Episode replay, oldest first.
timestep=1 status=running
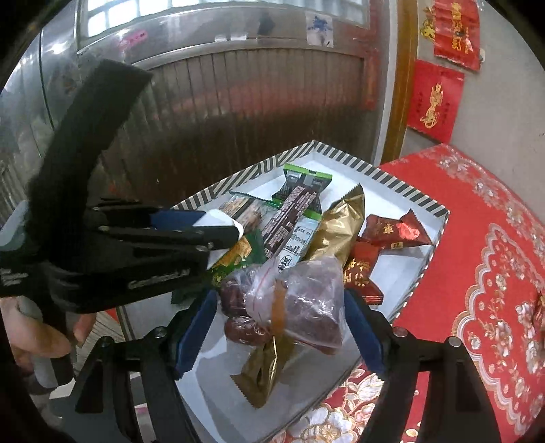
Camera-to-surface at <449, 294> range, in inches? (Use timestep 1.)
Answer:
6.3 inches
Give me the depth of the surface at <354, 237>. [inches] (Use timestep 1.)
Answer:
6.3 inches
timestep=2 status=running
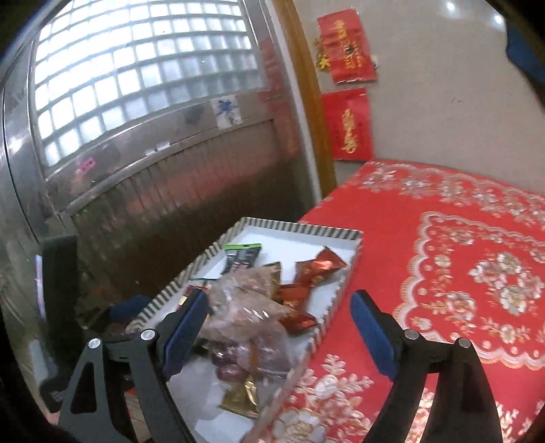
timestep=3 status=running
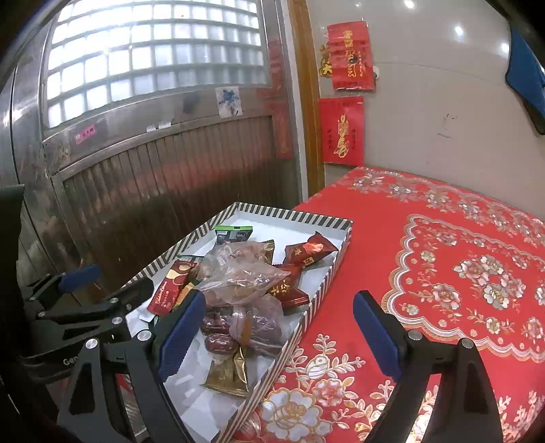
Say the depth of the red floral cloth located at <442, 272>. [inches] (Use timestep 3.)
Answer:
9.1 inches
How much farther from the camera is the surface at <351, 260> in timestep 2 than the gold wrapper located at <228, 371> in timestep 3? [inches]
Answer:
3.7 inches
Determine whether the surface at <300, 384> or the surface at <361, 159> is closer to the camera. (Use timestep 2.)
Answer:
the surface at <300, 384>
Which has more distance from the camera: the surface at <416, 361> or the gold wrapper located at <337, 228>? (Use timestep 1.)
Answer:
the gold wrapper located at <337, 228>
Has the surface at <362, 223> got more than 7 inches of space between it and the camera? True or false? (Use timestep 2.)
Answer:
true
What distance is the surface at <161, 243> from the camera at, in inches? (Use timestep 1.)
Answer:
3.9 inches
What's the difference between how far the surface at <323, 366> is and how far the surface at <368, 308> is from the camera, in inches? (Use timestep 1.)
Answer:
1.8 inches
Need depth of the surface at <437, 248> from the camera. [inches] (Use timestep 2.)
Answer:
10.1 inches
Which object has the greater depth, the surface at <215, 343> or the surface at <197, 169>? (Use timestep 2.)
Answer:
the surface at <197, 169>
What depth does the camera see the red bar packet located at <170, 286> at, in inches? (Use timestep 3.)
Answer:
8.9 inches
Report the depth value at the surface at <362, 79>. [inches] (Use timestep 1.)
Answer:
16.7 inches
